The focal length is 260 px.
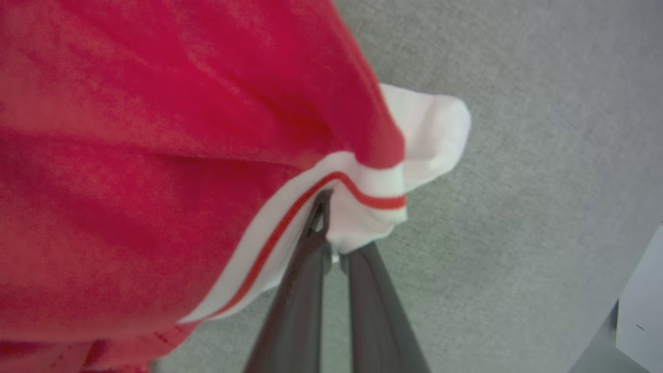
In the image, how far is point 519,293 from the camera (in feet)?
0.46

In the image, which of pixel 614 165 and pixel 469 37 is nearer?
pixel 469 37

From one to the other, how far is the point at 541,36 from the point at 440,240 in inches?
3.87

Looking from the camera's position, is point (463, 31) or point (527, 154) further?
point (527, 154)

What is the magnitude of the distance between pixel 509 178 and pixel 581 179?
0.05 metres

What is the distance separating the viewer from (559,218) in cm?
13.4

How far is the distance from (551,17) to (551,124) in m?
0.05

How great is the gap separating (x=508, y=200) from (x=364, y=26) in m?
0.10

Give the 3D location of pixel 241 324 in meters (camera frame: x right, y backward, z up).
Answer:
(-0.036, -0.099, -0.055)

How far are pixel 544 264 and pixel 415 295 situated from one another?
0.280 ft

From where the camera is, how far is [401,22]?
0.09m

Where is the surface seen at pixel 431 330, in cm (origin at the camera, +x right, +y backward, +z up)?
(5.1, -12.8, -7.5)

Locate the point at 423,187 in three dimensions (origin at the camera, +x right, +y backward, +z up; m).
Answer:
(0.038, -0.104, -0.001)

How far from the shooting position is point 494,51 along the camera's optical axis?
0.10 metres

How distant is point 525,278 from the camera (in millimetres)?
139

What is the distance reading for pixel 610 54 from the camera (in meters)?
0.12

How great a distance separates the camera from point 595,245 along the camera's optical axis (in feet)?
0.50

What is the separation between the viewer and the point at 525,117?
0.11 metres

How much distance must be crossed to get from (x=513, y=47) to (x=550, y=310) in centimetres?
16.1

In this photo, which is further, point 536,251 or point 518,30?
point 536,251

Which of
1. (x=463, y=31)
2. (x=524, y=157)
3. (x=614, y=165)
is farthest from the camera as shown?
(x=614, y=165)

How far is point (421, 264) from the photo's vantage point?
11.4cm

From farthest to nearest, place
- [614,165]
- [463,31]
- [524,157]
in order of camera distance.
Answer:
[614,165] > [524,157] > [463,31]
